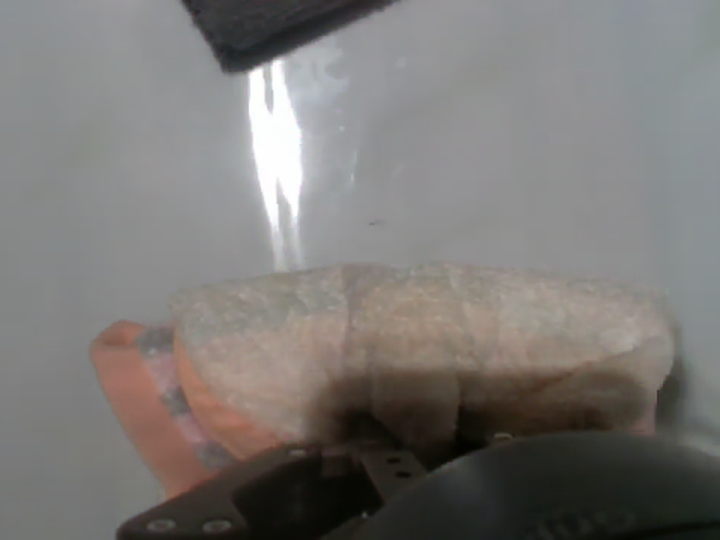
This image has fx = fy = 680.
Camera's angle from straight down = 5 degrees
